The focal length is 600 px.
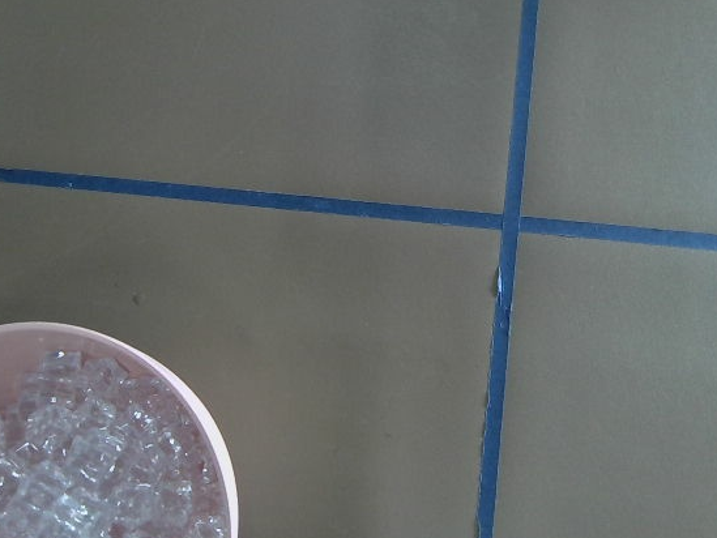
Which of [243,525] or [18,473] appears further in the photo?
[243,525]

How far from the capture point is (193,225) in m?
0.397

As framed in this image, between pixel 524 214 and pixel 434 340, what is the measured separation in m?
0.099

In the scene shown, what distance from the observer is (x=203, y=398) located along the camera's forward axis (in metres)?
0.384

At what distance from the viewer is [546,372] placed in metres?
0.374

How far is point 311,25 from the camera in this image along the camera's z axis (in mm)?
406

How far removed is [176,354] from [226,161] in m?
0.130

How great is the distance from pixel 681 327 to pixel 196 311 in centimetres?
30.4

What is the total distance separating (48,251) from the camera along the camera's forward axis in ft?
1.316

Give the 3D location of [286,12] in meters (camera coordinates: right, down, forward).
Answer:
(-0.049, -0.174, 0.408)

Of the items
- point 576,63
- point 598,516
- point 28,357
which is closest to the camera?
point 28,357

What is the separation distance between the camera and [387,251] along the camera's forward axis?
38.8 cm

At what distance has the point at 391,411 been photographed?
14.84 inches

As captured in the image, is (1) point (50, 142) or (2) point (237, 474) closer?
(2) point (237, 474)

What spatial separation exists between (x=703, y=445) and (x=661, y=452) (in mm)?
25

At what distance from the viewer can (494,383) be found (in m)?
0.375

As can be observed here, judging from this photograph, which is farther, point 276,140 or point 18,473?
point 276,140

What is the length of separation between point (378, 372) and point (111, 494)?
166mm

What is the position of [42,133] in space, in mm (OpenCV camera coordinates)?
(-215, -92, 410)

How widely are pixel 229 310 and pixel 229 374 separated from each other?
0.133ft

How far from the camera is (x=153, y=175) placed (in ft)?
1.320

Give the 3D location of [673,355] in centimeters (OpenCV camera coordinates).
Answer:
(19.3, 5.3, 37.1)

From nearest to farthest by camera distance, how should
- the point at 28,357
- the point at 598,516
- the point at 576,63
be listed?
the point at 28,357 < the point at 598,516 < the point at 576,63
